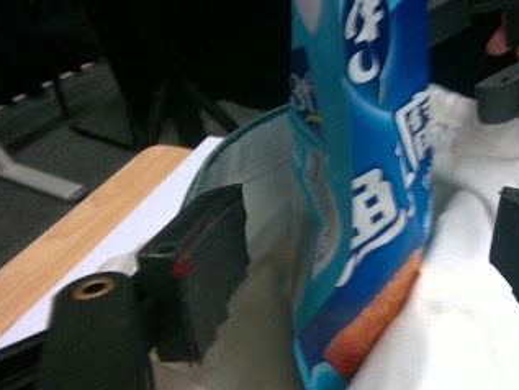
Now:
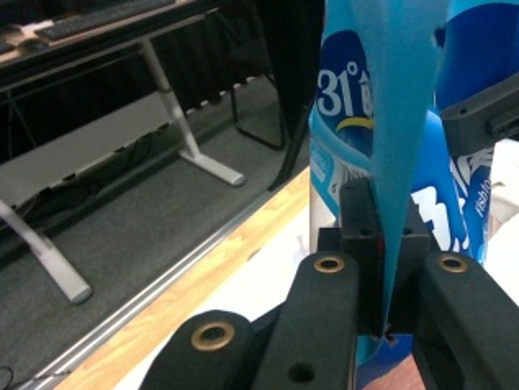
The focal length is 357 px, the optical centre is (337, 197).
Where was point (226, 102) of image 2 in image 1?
[52, 95]
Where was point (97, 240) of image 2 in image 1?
out of view
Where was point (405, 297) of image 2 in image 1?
on the gripper
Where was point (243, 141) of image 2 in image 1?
[81, 143]
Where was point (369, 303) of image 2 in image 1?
moved
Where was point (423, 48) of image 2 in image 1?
moved
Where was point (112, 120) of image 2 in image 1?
out of view
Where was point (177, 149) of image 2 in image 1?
out of view
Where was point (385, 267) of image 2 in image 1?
moved
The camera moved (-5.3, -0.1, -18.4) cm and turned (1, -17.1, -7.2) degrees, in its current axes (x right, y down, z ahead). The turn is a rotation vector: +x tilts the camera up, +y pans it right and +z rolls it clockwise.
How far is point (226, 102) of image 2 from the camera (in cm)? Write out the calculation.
In image 1: (52, 95)
Lens distortion: small
With the camera's turn undone = (52, 95) rotated by (-1, 17.1, 7.2) degrees = (208, 94)
Parallax in x = 208 - 226 = -18 px
Pixels from centre = 208 - 337 = -129 px
Depth = (focal length * move right - pixels from centre * move ahead) / parallax = (357 * (-5.3) - (-129) * (-18.4)) / (-18) = (-1892.1 - 2373.6) / (-18) = -4265.7 / (-18) = 237.0 cm
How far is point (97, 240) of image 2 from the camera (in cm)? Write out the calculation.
In image 1: out of view, so can't triangulate
Depth ≈ 149.2 cm
